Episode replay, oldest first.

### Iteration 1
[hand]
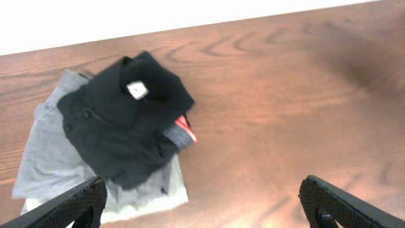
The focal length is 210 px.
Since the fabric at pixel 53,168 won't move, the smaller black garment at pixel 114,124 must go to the left in the image to meet it.

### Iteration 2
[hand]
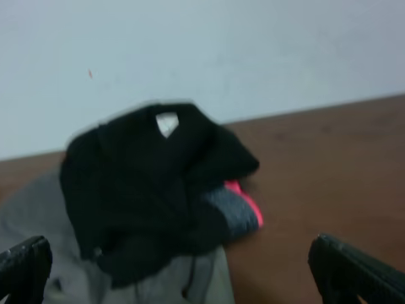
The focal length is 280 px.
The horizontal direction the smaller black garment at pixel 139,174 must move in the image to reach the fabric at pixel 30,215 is left.
